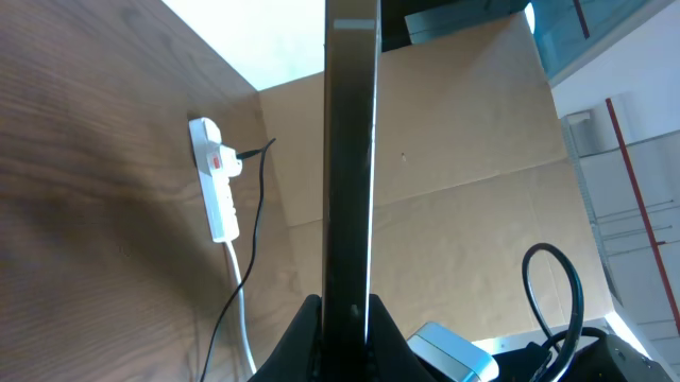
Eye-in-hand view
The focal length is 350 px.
Q1. What's the z-distance of the spot at (x=333, y=211) from the camera? Give it in m. Digits only.
A1. 0.071

Q2. Hey, which is nearer the camera, the phone @ (x=351, y=159) or the socket @ (x=216, y=181)?
A2. phone

Q3. Check if the spot at (x=5, y=88) is closer to camera than the spot at (x=234, y=358).
A3. yes

